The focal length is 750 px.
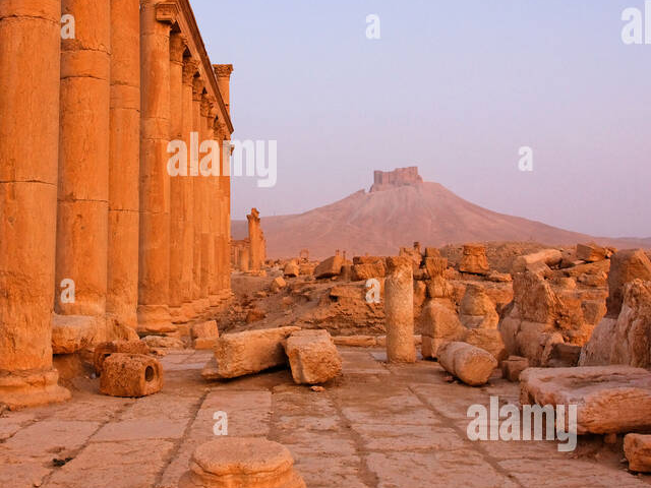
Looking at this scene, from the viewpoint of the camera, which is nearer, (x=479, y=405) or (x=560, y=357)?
(x=479, y=405)

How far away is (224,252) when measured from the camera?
101 feet

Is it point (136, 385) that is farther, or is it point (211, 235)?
point (211, 235)

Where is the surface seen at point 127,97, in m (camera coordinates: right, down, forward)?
(-3.90, -2.90, 14.25)

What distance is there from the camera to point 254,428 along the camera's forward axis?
757cm

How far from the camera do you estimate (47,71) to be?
8.79m

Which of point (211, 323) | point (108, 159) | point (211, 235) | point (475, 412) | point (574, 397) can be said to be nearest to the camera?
point (574, 397)

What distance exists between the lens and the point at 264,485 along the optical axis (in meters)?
3.93

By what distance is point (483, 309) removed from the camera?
49.8 ft

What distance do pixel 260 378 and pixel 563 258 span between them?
19.1m

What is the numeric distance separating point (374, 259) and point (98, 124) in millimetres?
12284

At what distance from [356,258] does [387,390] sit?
14.5 meters

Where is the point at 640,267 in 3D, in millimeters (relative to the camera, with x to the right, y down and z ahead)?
(4082, 296, 10551)

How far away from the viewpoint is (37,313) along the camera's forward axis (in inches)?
337

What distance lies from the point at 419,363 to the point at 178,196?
30.3 ft

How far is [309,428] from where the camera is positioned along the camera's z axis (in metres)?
7.70

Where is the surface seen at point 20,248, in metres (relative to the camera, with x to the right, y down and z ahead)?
(-3.61, 0.06, 8.50)

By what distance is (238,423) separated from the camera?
7.80 m

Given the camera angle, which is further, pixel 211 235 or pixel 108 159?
pixel 211 235

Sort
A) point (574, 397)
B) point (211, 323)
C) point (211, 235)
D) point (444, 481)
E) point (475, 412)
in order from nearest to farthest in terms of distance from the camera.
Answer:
point (444, 481), point (574, 397), point (475, 412), point (211, 323), point (211, 235)

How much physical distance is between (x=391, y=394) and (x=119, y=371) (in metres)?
3.45

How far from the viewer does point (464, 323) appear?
15073mm

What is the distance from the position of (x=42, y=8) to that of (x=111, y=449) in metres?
5.44
